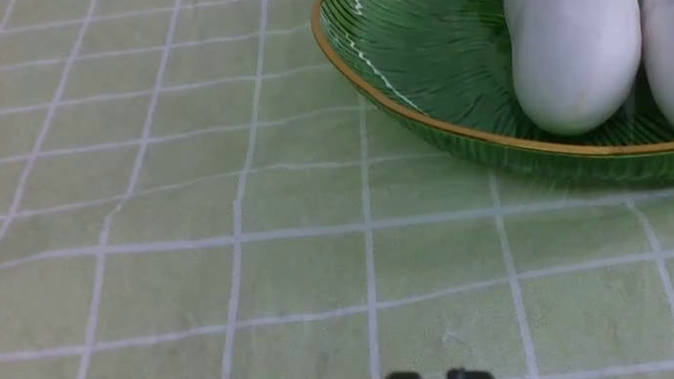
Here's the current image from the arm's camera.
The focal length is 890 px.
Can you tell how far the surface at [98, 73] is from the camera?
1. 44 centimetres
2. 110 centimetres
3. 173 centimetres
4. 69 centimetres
1
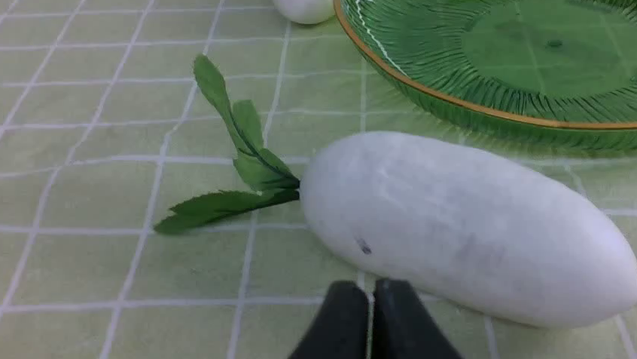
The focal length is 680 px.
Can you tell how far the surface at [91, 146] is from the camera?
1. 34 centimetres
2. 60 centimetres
1
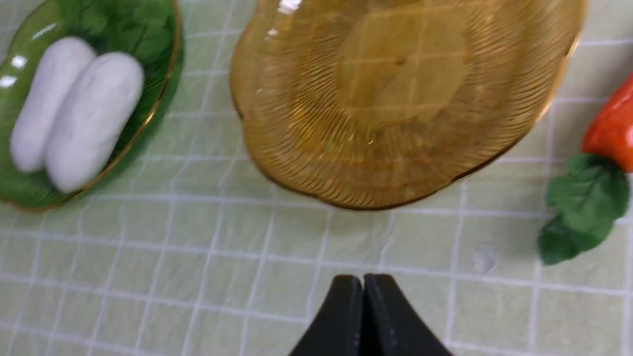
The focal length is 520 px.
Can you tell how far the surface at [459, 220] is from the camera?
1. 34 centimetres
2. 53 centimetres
1
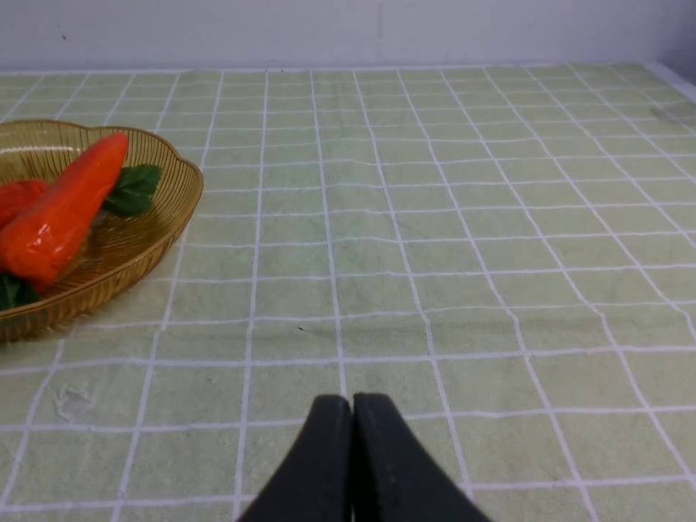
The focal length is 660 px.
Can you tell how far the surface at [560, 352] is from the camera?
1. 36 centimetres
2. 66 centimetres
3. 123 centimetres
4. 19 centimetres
1
